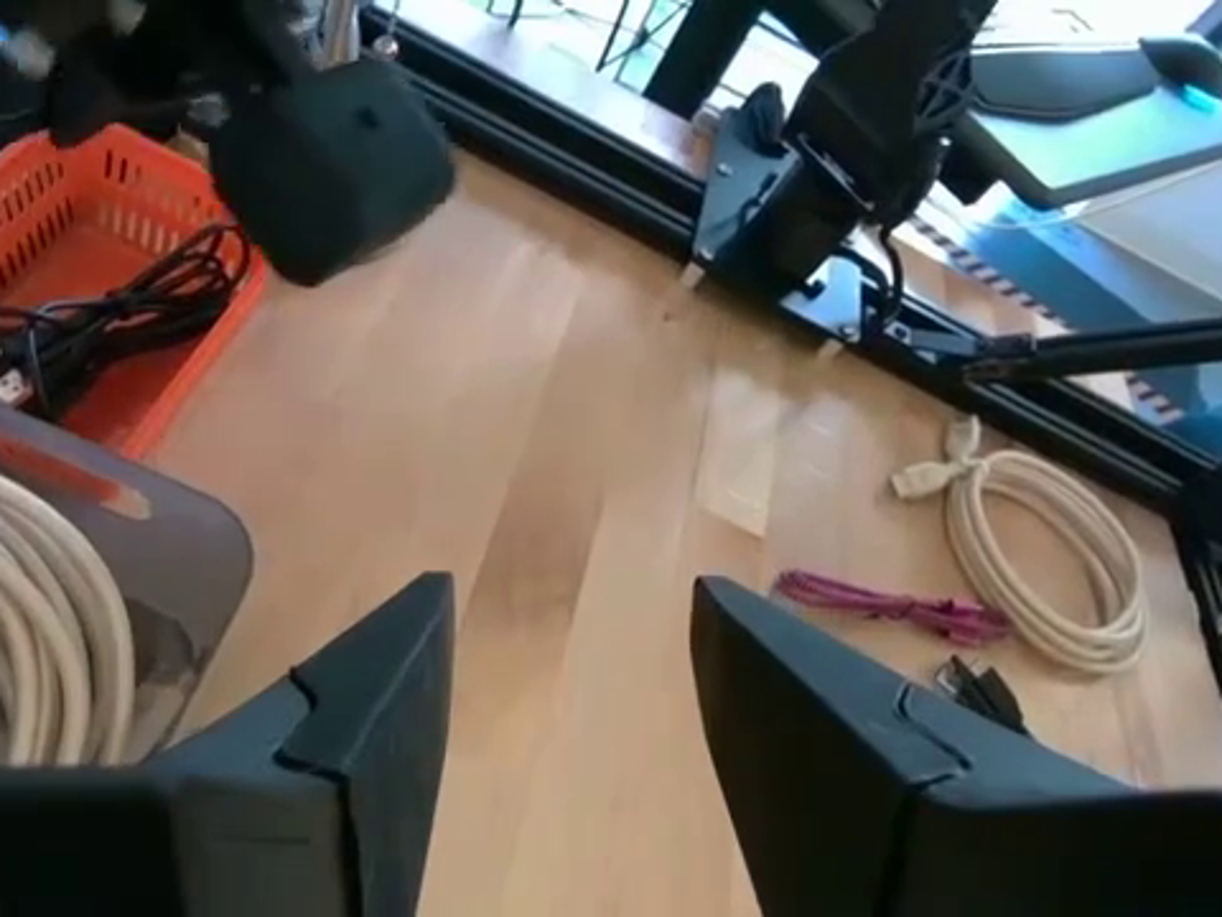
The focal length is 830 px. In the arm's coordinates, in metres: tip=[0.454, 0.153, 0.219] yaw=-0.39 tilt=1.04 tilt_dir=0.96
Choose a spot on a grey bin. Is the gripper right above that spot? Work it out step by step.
Grey bin: at (156, 551)
Going straight down, the gripper lands at: (296, 903)
Gap right in the image ≈ -0.065 m
Gap up in the image ≈ 0.077 m
Image right, in the arm's axes = (cos(yaw), sin(yaw)) = (cos(-0.39), sin(-0.39)) = (0.925, -0.380)
Image up, in the arm's axes = (-sin(yaw), cos(yaw)) = (0.380, 0.925)
Move = gap right × image right + gap up × image up = -0.065 × (0.925, -0.380) + 0.077 × (0.380, 0.925) = (-0.031, 0.096) m
Target = tip + move = (0.454, 0.153) + (-0.031, 0.096) = (0.423, 0.249) m
Distance to move = √((-0.031)² + 0.096²) = 0.101 m
Lined up (within 0.02 m)? 0.101 ≥ 0.02, so no
